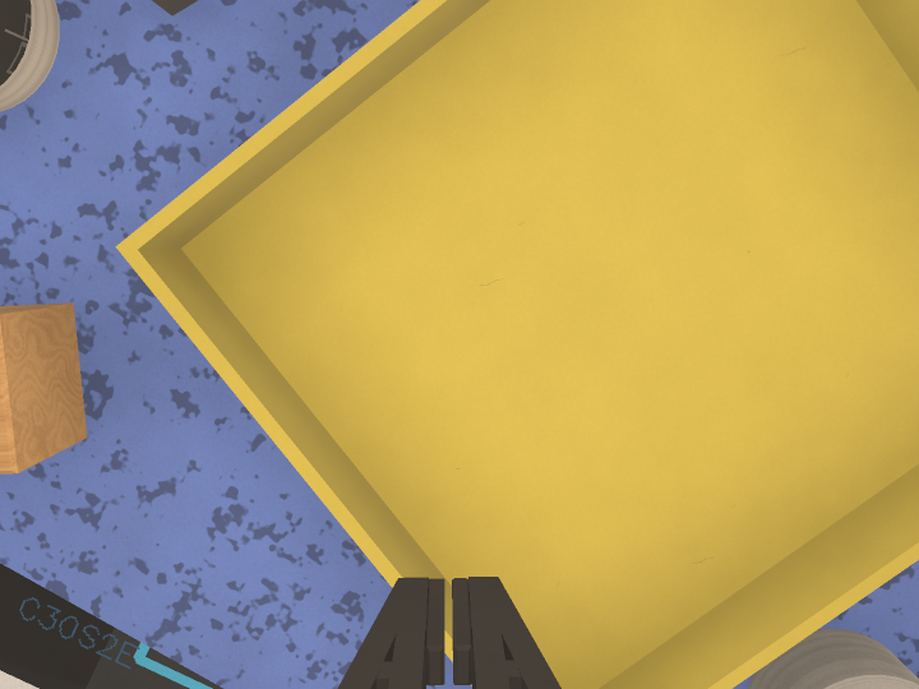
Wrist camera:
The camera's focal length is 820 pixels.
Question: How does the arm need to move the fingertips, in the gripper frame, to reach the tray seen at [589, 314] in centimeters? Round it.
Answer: right by 4, up by 3, forward by 12

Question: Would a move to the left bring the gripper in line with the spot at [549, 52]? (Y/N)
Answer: N

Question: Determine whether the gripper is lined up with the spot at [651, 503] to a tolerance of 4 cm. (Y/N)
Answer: N

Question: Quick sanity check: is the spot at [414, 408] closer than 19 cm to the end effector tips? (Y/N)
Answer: Y

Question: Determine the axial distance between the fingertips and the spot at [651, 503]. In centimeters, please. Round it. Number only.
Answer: 12

